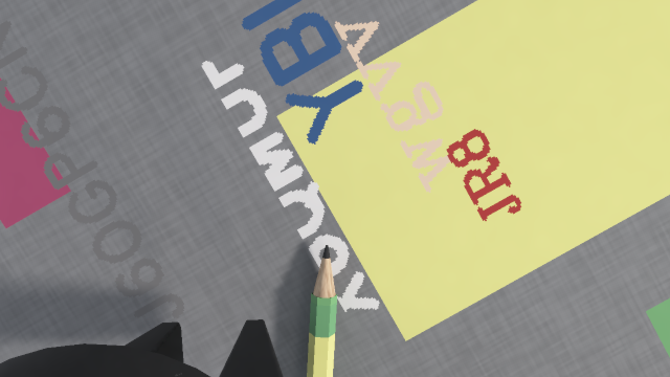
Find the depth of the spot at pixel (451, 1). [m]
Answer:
0.147
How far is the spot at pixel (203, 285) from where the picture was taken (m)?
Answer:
0.154
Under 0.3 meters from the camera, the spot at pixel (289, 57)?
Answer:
yes
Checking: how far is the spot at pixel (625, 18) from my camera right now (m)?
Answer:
0.148
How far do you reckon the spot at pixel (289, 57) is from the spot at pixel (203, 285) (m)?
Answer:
0.088
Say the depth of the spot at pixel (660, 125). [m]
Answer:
0.151
